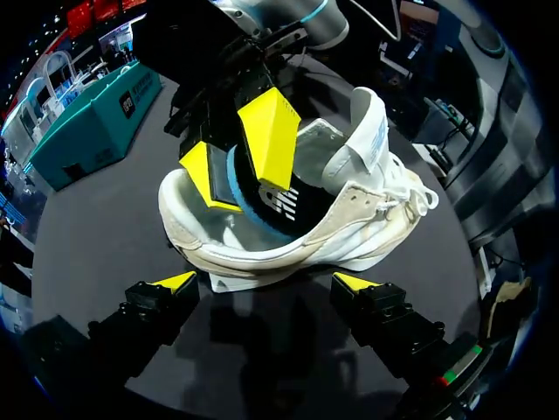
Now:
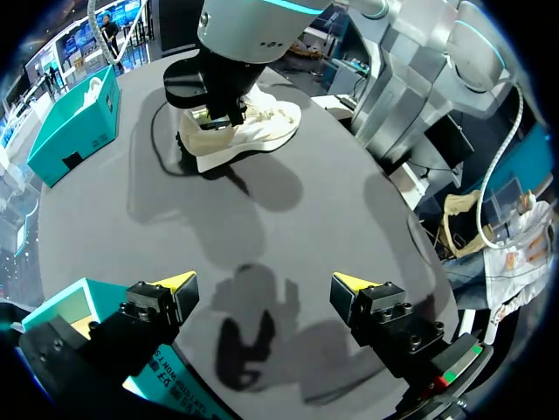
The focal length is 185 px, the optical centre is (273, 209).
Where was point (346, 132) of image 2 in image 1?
[459, 228]
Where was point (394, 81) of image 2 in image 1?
[509, 151]
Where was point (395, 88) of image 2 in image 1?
[508, 161]
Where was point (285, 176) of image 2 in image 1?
hidden
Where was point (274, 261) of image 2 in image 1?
out of view
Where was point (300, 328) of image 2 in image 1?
out of view
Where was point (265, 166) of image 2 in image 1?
hidden
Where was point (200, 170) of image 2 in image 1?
[217, 289]
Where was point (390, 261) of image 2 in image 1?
out of view
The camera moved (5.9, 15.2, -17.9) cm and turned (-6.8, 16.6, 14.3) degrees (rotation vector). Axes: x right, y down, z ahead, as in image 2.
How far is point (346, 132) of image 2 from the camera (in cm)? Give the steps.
In image 1: (459, 228)
Lens distortion: too large to triangulate
Depth ~ 48.1 cm
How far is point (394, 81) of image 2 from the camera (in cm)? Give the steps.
In image 1: (509, 151)
Lens distortion: too large to triangulate
Depth ~ 44.6 cm
